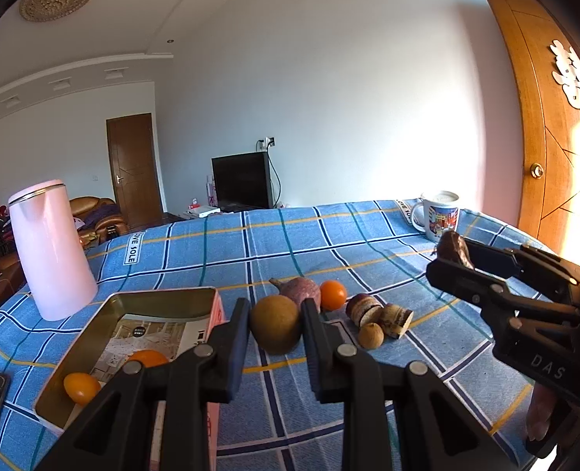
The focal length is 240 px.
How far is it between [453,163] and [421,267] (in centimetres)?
93.3

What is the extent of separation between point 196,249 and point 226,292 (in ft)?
0.455

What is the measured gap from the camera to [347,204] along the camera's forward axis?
1.743 feet

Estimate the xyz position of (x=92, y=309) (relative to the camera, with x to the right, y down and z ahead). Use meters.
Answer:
(-0.309, 0.113, 0.264)

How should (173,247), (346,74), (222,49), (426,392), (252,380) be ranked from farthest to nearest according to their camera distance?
(222,49), (346,74), (173,247), (252,380), (426,392)

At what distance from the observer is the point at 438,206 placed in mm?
415

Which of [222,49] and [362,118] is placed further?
[222,49]

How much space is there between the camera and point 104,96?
2622mm

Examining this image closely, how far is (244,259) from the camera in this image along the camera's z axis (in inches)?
15.96

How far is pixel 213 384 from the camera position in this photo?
0.206 ft

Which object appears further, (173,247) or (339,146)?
(339,146)

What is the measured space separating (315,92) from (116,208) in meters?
3.045

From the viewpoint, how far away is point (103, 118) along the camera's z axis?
2739 mm

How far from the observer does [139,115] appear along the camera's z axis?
3.280 m

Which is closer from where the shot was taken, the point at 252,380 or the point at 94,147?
the point at 252,380

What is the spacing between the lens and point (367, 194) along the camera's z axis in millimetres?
1347

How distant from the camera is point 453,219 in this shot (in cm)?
41.7

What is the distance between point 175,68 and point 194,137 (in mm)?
1341

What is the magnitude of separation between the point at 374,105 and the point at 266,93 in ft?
2.980

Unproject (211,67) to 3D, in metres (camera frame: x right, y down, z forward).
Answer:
(-0.800, -1.820, 1.989)

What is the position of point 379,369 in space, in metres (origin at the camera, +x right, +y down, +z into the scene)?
(0.030, 0.044, 0.065)

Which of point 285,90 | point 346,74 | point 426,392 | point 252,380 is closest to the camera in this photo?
point 426,392

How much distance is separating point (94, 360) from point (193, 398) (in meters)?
0.234
